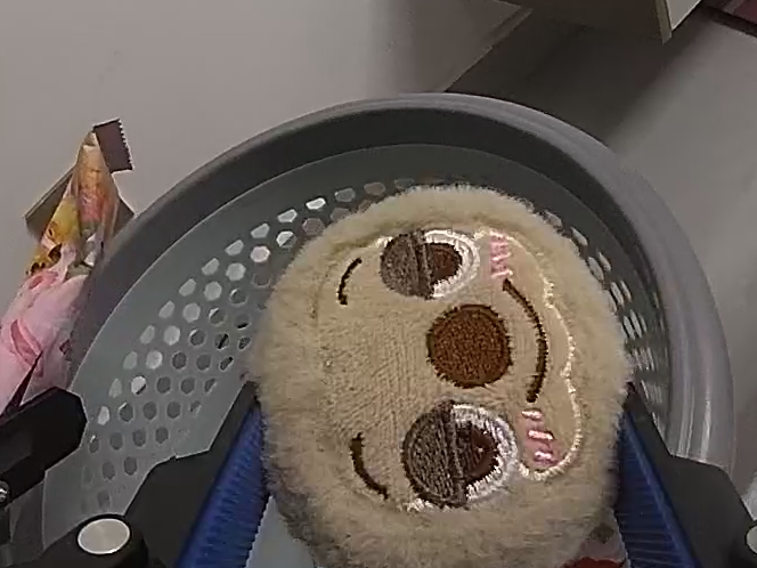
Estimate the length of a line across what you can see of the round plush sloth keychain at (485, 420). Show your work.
Physical span ~ 6.2 cm
Endpoints: (304, 544), (618, 330)
Span in the image = sqrt((618 - 304)**2 + (544 - 330)**2) = 380 px
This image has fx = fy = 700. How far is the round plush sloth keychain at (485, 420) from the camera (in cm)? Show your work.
Distance = focal length * physical span / span in the image = 700 * 6.2 / 380 = 11.4 cm
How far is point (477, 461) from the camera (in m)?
0.101
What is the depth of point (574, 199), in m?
0.235
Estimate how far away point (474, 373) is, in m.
0.105
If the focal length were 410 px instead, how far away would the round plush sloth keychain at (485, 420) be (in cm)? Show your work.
Distance = focal length * physical span / span in the image = 410 * 6.2 / 380 = 6.7 cm
